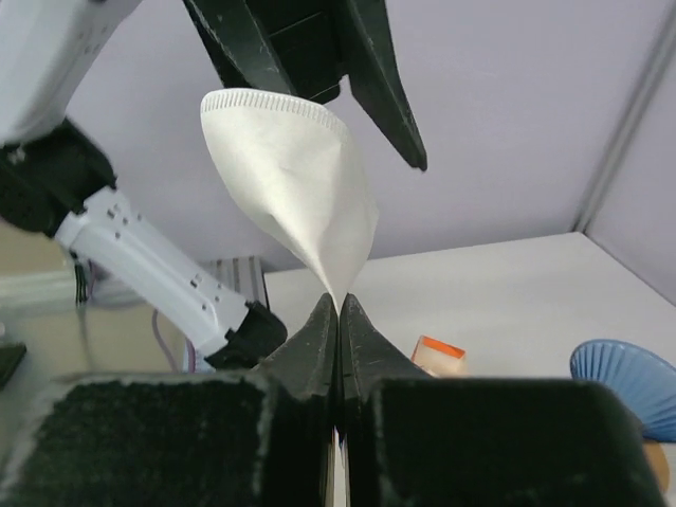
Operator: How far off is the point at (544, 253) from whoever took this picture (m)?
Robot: about 0.84m
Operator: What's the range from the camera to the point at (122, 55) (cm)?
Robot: about 55cm
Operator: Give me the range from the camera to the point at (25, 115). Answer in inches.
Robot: about 13in
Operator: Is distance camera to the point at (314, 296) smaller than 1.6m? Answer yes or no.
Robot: yes
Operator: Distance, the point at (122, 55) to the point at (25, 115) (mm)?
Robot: about 283mm
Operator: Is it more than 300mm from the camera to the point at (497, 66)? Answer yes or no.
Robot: yes
